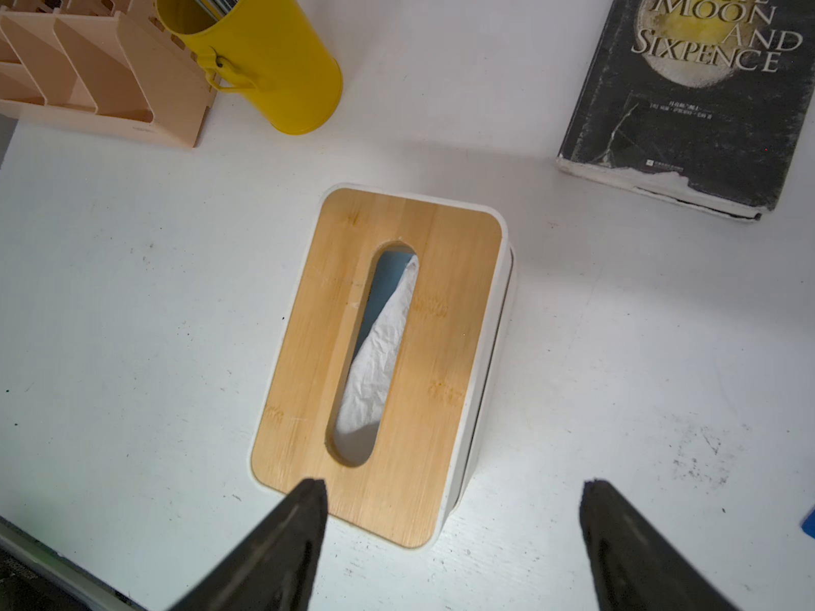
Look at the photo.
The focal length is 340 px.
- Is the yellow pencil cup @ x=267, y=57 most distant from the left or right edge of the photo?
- Right
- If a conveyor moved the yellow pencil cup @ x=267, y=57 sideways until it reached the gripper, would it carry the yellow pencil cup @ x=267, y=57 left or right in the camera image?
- Right
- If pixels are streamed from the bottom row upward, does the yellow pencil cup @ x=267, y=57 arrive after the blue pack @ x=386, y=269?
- Yes
